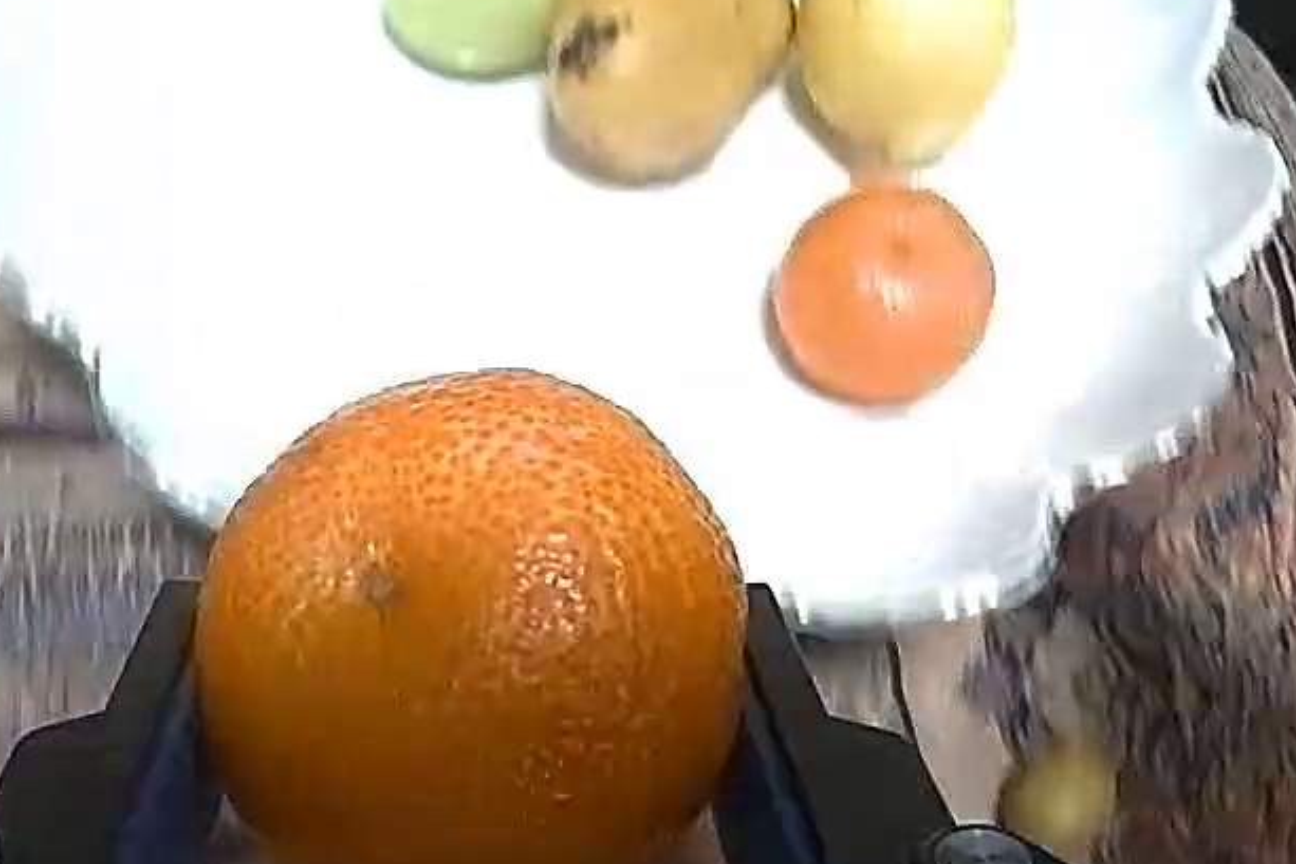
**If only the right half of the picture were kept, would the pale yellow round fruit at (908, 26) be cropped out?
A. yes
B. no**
B.

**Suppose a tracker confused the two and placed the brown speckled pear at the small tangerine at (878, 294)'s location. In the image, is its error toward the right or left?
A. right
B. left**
A.

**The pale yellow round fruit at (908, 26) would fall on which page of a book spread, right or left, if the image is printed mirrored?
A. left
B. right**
A.

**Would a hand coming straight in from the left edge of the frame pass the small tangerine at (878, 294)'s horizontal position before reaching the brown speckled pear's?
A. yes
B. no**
B.

